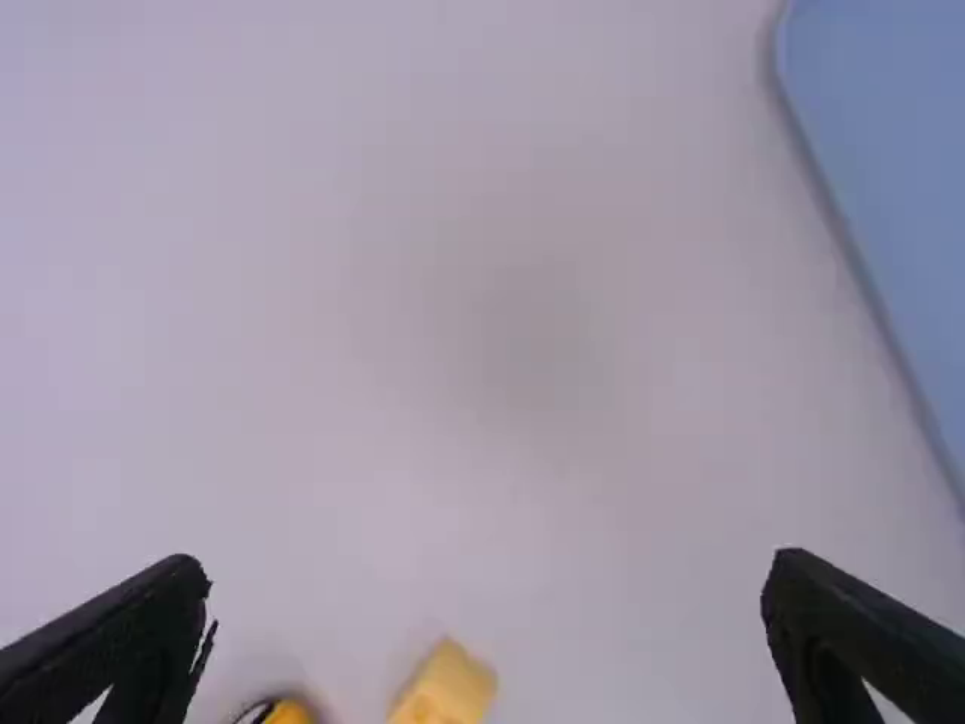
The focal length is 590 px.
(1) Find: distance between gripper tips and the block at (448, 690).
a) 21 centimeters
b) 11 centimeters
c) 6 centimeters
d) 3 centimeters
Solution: a)
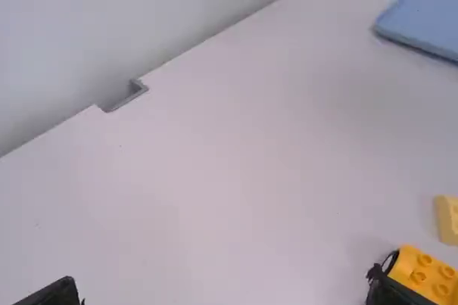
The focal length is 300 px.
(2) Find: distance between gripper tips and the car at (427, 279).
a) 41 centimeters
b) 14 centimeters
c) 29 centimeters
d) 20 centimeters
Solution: d)
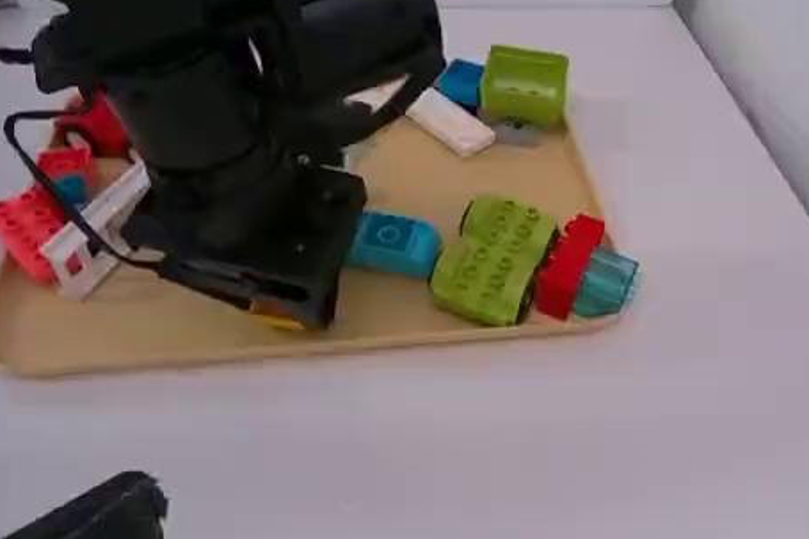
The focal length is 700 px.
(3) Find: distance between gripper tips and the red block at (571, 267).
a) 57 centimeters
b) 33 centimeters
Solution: b)
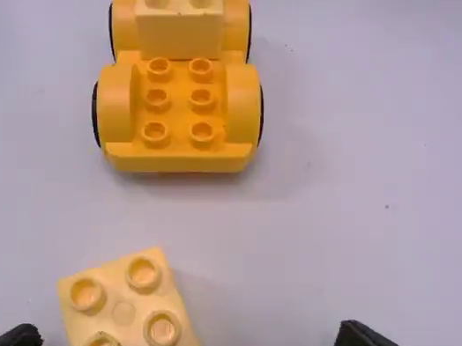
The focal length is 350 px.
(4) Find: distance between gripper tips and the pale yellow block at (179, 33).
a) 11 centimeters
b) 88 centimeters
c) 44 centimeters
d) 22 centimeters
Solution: a)
